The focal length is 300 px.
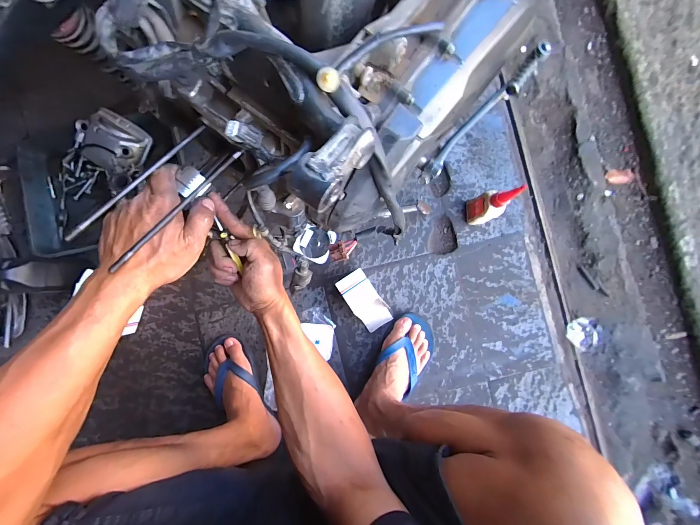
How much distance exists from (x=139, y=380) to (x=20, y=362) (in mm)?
498

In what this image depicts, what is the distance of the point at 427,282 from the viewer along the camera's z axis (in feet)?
2.130

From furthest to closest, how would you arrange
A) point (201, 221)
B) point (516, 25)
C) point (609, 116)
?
point (609, 116) → point (516, 25) → point (201, 221)

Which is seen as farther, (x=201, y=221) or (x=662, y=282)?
(x=662, y=282)

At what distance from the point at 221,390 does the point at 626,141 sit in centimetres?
107.5

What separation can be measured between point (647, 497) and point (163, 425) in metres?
1.078

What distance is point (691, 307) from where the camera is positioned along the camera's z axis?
0.654m

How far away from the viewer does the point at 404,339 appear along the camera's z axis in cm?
60.7

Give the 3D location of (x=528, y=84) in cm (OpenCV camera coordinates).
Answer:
(42.7, -42.4, 70.6)

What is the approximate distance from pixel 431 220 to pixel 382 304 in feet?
0.704

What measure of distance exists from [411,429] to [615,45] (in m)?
0.967

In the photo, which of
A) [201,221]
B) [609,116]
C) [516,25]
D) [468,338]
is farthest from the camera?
[609,116]

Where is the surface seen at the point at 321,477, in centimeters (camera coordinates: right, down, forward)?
(-3.2, 24.7, 33.9)

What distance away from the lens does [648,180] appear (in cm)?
68.6

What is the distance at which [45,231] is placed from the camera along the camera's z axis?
643mm

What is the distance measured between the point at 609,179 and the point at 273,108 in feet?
2.637

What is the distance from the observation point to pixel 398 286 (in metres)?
0.650

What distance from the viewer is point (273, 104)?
27.1cm

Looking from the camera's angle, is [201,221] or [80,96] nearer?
[201,221]

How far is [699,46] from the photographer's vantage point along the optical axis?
0.693 meters

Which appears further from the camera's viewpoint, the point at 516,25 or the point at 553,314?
the point at 553,314

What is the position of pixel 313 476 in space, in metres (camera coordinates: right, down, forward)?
(-0.042, 0.248, 0.342)

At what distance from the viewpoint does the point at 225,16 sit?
238mm
